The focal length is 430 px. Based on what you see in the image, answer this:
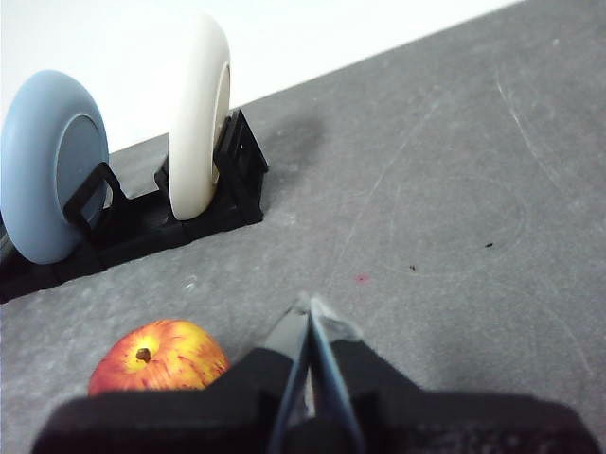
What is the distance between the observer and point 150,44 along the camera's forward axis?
724 mm

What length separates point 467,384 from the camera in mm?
222

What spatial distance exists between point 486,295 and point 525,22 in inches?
19.81

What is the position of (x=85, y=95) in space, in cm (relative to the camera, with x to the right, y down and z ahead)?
(-24.1, -14.0, 46.0)

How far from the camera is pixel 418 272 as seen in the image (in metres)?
0.296

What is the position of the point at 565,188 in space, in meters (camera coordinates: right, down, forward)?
(0.184, -0.027, 0.309)

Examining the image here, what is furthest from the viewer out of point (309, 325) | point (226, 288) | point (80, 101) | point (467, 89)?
point (467, 89)

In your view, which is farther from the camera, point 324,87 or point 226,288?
point 324,87

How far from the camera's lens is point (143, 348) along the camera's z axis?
0.238 m

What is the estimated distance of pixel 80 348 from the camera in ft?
1.191

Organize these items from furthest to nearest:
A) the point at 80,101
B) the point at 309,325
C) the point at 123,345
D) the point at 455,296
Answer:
the point at 80,101, the point at 455,296, the point at 123,345, the point at 309,325

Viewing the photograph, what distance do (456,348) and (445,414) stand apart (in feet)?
0.661

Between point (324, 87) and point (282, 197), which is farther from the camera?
point (324, 87)

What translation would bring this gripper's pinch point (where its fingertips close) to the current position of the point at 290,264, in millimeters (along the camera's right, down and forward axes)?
(-17, 6, 220)

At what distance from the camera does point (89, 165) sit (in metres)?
0.475

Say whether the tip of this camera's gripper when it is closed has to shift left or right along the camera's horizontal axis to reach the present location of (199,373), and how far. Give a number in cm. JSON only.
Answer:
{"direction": "left", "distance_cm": 5.7}

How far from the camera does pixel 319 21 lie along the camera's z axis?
0.702 m

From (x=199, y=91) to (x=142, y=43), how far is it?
0.477 metres

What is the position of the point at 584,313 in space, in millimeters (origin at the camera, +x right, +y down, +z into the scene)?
(147, 47, 230)

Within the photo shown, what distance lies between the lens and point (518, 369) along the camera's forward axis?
0.719 feet

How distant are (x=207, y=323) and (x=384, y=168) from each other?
0.724ft

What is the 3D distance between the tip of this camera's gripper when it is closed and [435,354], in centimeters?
13.8

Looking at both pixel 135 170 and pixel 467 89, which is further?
pixel 135 170

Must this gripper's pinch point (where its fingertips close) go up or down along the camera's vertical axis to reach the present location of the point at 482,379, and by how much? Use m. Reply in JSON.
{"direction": "down", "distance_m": 0.054}

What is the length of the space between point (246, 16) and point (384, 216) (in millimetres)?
505

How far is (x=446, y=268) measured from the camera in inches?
11.42

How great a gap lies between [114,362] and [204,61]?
0.235m
